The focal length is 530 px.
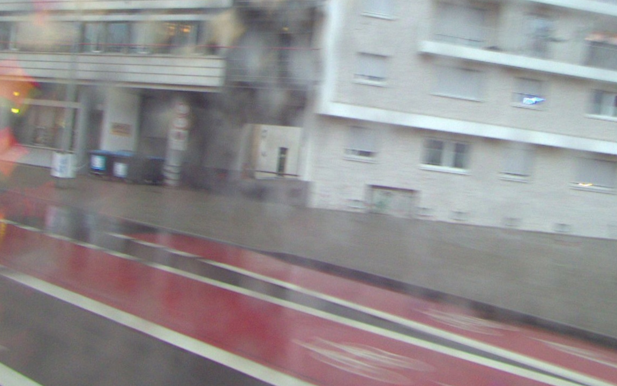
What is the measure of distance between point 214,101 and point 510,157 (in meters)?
14.5

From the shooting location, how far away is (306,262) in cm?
1023

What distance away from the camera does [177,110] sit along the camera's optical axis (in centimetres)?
2474

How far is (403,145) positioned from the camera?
896 inches

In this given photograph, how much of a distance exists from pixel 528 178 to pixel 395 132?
6519 mm

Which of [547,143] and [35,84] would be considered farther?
[35,84]

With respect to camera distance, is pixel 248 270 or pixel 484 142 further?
pixel 484 142

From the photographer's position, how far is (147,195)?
20.5m

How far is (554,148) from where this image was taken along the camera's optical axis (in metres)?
22.9

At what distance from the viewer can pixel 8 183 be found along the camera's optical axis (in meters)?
20.6

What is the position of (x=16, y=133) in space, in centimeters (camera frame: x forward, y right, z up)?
(3136, -1612, 320)

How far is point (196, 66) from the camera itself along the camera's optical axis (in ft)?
79.3

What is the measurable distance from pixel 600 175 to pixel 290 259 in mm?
18970

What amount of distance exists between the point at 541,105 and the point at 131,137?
20.7 m

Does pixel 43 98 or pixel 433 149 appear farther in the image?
pixel 43 98

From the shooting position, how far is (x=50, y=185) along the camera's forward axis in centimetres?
2114

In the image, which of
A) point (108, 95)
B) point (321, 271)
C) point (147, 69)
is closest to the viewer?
point (321, 271)

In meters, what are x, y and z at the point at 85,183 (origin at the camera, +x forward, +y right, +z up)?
(23.16, -9.21, 0.38)

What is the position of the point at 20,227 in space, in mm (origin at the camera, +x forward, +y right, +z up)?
(10700, -5428, -621)

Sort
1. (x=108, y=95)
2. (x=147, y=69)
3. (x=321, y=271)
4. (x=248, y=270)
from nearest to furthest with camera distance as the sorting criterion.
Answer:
(x=248, y=270), (x=321, y=271), (x=147, y=69), (x=108, y=95)

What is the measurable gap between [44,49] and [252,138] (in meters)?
22.1

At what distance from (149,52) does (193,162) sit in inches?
205

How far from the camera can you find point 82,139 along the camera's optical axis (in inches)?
1093
